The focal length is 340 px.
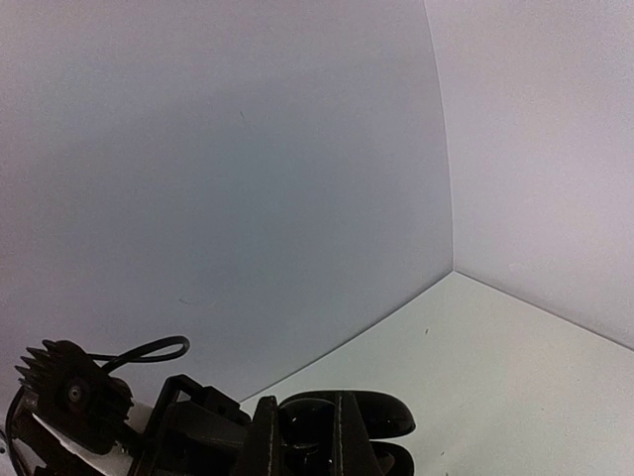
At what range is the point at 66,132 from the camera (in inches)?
12.48

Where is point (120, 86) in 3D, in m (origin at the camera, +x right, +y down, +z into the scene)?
(-0.226, -0.181, 0.336)

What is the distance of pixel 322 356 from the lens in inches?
24.09

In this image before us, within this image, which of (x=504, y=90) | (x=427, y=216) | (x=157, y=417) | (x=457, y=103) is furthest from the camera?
(x=427, y=216)

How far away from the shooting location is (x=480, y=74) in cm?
51.0

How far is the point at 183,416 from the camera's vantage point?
15.4cm

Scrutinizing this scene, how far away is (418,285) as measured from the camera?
2.315 feet

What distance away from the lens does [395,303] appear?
68.0cm

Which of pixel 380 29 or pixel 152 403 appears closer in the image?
pixel 152 403

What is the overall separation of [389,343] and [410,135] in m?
0.39

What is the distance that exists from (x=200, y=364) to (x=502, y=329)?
0.53 metres

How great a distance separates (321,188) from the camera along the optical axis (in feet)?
1.70

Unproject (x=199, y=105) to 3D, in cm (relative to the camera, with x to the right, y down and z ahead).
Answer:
(-14.0, -16.8, 39.4)

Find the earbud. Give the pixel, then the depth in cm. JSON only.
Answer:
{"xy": [303, 436], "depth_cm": 9.8}

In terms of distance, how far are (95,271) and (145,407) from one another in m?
0.28

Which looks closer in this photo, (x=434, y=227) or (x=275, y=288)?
(x=275, y=288)

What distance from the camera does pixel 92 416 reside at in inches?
4.47

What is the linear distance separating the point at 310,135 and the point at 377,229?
215mm
